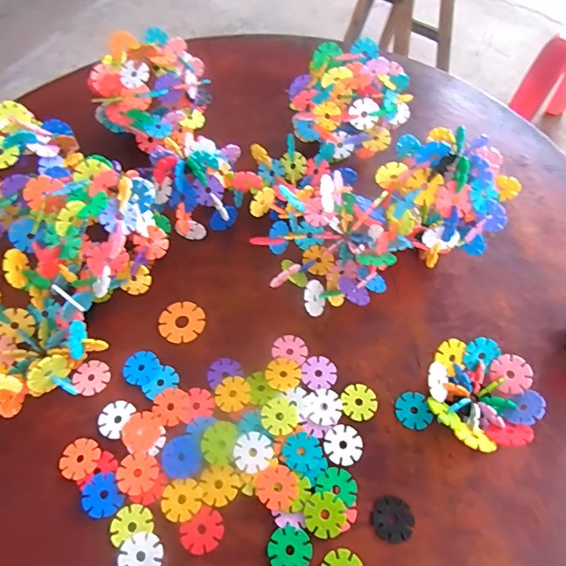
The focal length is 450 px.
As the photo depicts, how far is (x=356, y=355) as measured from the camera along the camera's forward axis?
0.416 meters

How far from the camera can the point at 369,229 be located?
1.427ft

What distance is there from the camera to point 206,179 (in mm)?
455

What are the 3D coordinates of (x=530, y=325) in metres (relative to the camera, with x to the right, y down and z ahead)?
(0.240, 0.041, 0.433)

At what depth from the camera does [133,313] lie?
44.0 centimetres

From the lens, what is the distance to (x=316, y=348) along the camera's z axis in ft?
1.376

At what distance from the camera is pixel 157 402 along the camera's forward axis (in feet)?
1.283

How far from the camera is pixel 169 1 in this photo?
1.677 metres

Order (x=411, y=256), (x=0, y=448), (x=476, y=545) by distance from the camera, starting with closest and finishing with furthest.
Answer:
(x=476, y=545) → (x=0, y=448) → (x=411, y=256)

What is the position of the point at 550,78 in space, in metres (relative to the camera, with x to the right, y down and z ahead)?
(0.540, -0.413, 0.902)

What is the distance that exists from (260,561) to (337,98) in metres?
0.432

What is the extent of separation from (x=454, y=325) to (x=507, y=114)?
0.326 m

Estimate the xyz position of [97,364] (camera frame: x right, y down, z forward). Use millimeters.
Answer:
(-172, 75, 413)

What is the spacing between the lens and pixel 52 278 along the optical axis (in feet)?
1.242

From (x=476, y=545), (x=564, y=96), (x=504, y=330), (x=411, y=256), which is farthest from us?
(x=564, y=96)

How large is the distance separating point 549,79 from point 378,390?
849 mm

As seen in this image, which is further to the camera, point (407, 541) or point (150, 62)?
point (150, 62)

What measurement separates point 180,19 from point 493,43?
111.8 cm

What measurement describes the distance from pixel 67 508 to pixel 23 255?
0.681ft

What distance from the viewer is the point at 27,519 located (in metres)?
0.347

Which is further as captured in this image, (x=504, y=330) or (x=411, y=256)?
(x=411, y=256)

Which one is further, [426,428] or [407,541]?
[426,428]

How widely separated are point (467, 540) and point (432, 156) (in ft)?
1.016
